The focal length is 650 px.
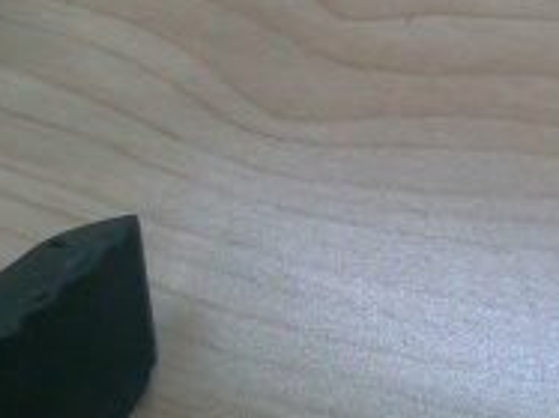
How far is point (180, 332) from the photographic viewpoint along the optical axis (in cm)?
10.7

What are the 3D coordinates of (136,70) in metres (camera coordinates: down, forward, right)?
(-0.026, 0.130, -0.026)

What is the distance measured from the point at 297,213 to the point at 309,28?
0.039 meters

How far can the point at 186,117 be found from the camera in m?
0.124

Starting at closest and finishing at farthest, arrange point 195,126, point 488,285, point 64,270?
1. point 64,270
2. point 488,285
3. point 195,126

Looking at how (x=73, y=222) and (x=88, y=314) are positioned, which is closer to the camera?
(x=88, y=314)

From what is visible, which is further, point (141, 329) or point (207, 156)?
point (207, 156)

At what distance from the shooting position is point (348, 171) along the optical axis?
11.4cm

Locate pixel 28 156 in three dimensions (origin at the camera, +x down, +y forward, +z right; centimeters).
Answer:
(-0.9, 12.6, -4.3)

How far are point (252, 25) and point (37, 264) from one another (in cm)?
7.0

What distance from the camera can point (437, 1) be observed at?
125mm

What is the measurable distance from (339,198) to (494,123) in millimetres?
31

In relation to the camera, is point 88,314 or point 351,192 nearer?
point 88,314

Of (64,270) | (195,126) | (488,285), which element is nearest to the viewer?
(64,270)

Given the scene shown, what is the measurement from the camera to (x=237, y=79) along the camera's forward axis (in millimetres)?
126

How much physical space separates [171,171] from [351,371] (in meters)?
0.047

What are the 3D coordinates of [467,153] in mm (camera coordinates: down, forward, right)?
(-10, 111, 33)

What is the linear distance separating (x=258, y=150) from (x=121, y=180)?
0.95 inches

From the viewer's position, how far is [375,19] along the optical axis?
0.126 meters

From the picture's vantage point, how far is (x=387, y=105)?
0.386 feet

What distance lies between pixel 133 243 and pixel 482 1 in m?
0.083

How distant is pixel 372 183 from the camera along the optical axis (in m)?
0.112

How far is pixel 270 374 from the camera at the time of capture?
0.333 ft
